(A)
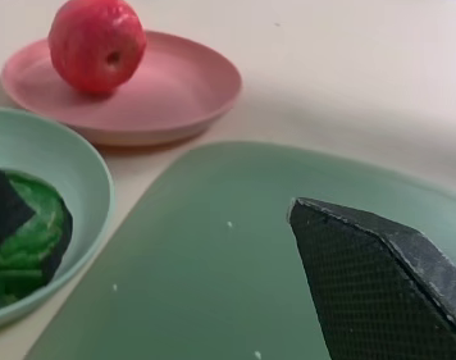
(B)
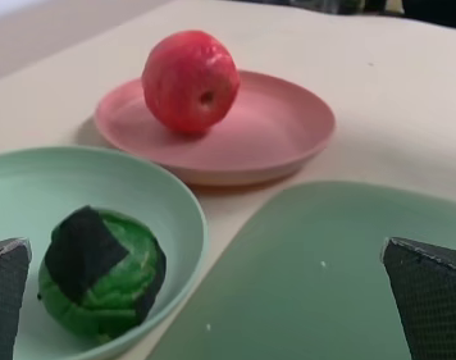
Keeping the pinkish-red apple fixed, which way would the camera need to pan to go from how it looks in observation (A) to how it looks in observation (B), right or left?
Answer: left
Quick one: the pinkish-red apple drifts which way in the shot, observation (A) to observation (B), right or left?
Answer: right
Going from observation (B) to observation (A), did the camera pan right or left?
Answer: right
